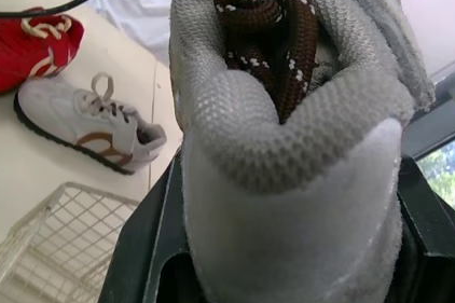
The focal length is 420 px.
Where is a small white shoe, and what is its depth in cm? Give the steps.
Location: (84, 121)
Opposite edges: (26, 83), (161, 145)
Span in the image = √((161 − 26)² + (145 − 83)²) = 149 px
Actual span ≈ 15.7 cm
Distance = focal length × actual span ÷ span in the image = 420 × 15.7 ÷ 149 = 44.3 cm
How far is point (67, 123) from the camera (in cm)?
42.0
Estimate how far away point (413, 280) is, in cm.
6.6
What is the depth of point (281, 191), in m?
0.06
